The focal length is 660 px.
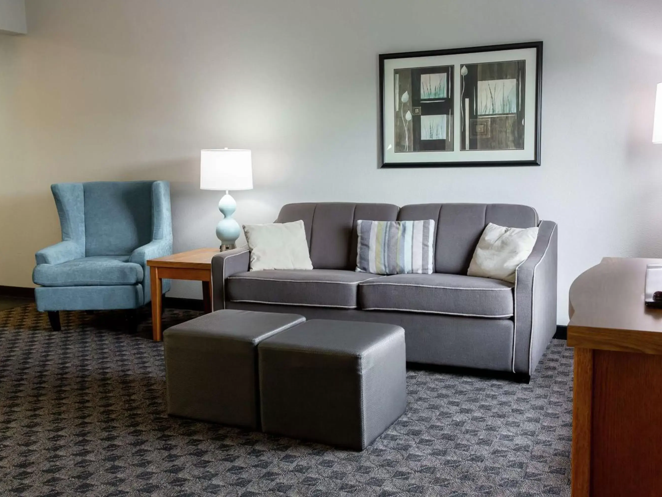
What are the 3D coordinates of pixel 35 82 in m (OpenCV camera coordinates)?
(-2.50, -1.41, 5.56)

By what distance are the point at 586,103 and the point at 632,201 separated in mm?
635

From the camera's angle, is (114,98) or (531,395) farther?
(114,98)

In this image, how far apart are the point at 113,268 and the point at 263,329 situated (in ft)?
6.54

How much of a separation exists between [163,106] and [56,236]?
5.08ft

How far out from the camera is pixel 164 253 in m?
4.75

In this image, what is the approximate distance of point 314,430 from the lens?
8.40 feet

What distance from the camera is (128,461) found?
2445mm

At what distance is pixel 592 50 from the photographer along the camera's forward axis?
12.7 feet

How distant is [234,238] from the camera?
460 centimetres

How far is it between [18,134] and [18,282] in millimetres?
1307

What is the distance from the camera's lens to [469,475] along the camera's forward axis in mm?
2290

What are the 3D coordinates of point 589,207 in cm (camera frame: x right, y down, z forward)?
(154, -24, 396)

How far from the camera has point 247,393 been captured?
8.83 feet

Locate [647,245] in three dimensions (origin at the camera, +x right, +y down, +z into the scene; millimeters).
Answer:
(1833, -18, 3851)

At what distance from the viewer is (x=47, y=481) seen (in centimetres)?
230

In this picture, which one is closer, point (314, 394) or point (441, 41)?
point (314, 394)

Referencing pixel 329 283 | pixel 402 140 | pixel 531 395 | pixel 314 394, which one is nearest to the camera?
pixel 314 394

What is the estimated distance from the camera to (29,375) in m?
3.57

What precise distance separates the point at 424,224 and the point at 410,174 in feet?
1.93

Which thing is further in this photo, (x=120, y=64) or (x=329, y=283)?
(x=120, y=64)

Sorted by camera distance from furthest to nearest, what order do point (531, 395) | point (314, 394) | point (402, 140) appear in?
point (402, 140) → point (531, 395) → point (314, 394)

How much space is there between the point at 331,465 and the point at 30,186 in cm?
441
